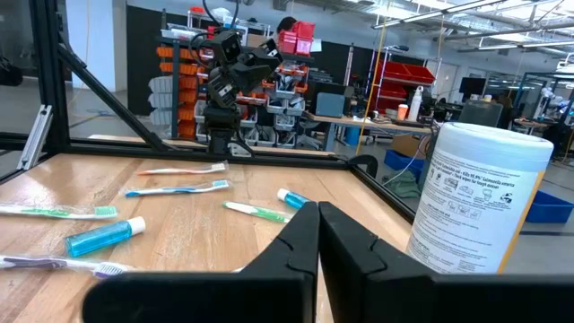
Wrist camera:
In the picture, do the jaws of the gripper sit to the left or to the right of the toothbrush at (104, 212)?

right

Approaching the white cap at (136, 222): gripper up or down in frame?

down

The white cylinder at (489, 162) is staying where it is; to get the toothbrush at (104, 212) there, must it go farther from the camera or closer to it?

closer

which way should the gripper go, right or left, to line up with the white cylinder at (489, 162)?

right

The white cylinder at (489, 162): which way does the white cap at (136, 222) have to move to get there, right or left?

right

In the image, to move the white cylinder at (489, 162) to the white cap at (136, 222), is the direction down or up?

down

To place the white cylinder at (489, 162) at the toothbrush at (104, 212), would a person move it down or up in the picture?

down

